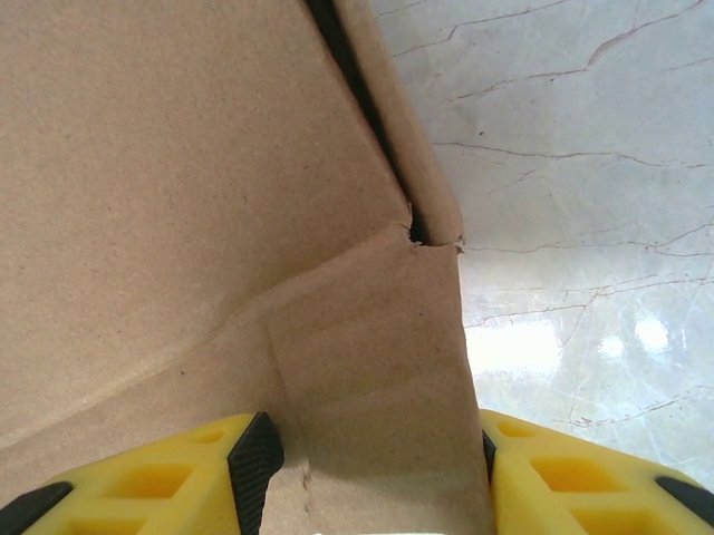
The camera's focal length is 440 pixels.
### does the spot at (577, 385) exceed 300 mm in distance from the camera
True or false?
False.

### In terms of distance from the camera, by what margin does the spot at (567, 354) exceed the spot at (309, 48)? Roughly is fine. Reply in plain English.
The difference in camera distance, the spot at (567, 354) minus the spot at (309, 48), is 21 mm.

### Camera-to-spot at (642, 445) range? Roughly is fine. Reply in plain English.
From where the picture was taken, the spot at (642, 445) is about 133 mm away.

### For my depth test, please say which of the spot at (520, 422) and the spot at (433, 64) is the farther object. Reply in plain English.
Ranking the spot at (520, 422) and the spot at (433, 64) by depth, the farther comes out as the spot at (433, 64).

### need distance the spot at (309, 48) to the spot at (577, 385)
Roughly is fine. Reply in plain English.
Measured point to point, the spot at (309, 48) and the spot at (577, 385) are 123 mm apart.

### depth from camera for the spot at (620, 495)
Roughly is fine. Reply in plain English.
The distance from the camera to the spot at (620, 495) is 58 mm.

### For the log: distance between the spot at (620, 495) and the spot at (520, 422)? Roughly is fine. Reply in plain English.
From the spot at (620, 495) to the spot at (520, 422) it is 23 mm.

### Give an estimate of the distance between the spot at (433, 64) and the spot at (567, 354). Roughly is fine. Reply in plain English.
The direct distance between the spot at (433, 64) and the spot at (567, 354) works out to 93 mm.

